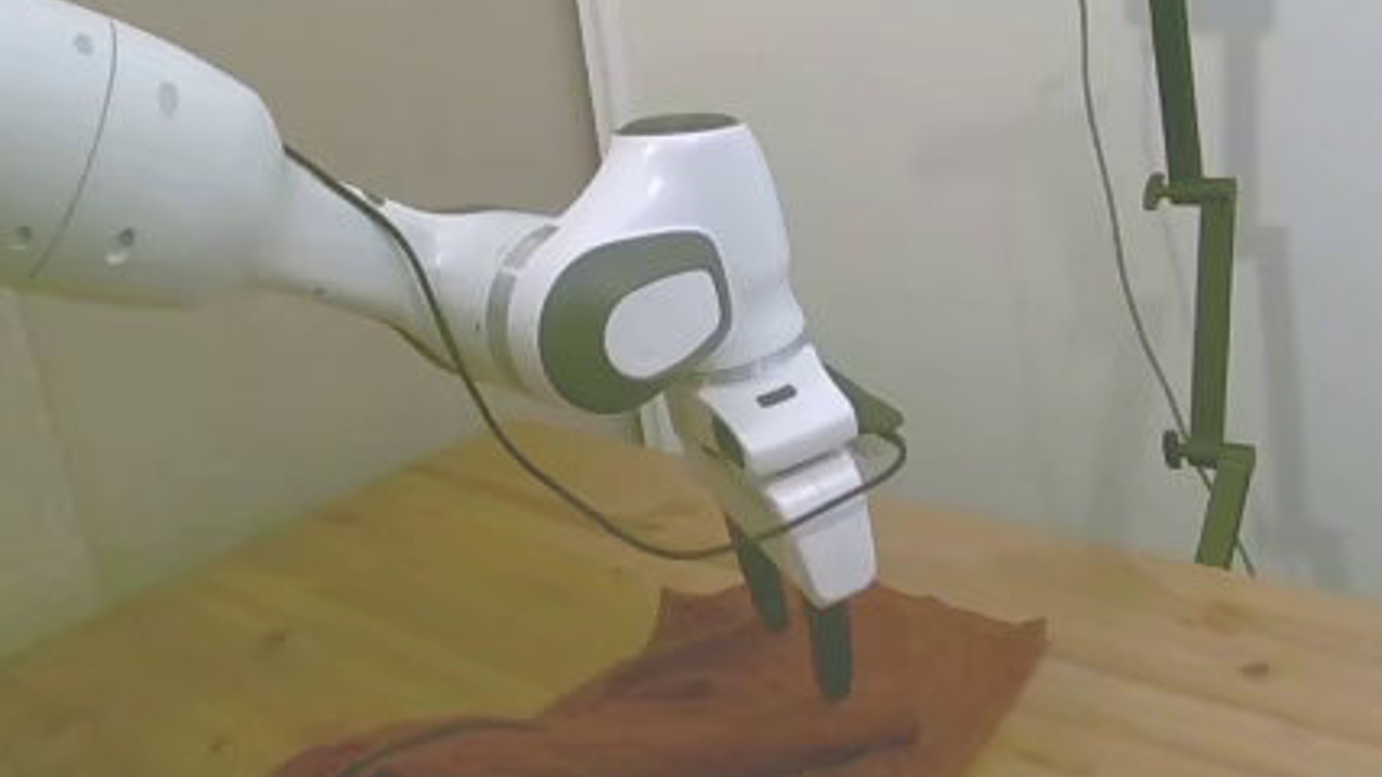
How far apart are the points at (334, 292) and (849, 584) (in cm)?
30.3
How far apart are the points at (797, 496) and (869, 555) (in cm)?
5.2
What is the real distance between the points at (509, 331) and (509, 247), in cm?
4.9
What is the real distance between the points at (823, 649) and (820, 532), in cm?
10.7
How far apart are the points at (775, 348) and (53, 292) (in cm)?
35.1
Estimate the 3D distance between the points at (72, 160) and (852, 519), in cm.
40.3
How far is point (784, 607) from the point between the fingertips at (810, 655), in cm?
4.2
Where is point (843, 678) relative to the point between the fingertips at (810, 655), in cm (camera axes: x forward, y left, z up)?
-4.9, -1.4, 0.1
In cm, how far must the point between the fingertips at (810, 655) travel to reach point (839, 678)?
5.2
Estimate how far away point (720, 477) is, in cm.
77.2
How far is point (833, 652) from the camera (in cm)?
72.7
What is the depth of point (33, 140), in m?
0.43
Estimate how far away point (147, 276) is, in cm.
47.2
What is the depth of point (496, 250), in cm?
64.9
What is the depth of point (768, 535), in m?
0.71
